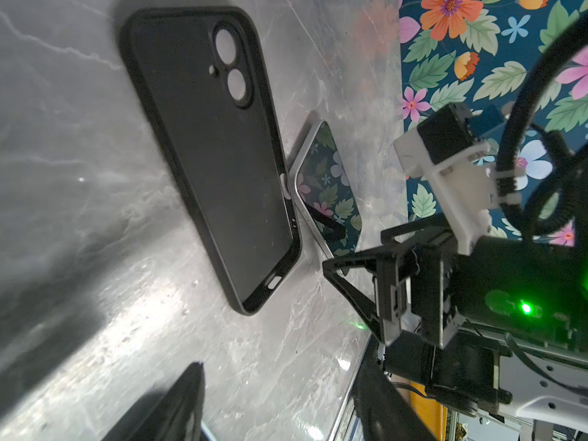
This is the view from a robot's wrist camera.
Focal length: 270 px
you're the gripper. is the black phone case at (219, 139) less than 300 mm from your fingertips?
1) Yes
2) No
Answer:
1
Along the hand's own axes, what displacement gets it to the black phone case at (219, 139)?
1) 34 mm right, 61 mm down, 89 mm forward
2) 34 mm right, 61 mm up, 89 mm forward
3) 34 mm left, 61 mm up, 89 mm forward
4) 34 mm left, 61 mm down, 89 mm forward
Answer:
3
